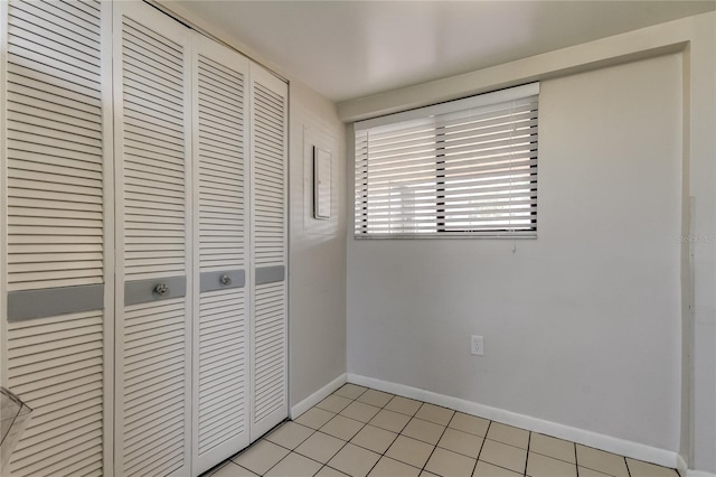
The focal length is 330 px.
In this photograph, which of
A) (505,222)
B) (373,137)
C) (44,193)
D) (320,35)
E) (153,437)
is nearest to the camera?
(44,193)

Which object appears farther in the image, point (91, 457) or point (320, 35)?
point (320, 35)

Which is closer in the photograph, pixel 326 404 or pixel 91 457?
pixel 91 457

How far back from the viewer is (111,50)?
1259mm

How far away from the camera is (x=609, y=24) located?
5.24 feet

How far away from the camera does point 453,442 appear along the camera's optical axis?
1.89 metres

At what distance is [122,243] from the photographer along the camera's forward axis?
4.27 feet

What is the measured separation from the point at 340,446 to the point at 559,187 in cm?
194

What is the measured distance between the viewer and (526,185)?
204 cm

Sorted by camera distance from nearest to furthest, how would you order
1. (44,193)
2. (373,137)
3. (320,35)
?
(44,193)
(320,35)
(373,137)

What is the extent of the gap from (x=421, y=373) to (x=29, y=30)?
102 inches

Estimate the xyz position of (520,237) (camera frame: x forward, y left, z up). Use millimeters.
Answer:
(2041, -1002, 3)

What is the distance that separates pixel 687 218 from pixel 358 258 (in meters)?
1.91

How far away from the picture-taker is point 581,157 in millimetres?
1875

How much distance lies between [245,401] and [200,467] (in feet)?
1.10

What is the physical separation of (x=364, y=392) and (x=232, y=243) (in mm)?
1555

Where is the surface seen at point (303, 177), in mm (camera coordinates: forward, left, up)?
(2242, 367, 412)

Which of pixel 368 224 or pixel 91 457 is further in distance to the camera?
pixel 368 224

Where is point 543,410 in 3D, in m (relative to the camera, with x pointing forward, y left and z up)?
(1.98, -1.11, -1.03)

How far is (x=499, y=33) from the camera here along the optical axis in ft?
5.46

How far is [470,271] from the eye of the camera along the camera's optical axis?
220 cm

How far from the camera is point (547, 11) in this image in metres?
1.51

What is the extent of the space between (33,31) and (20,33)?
36 millimetres
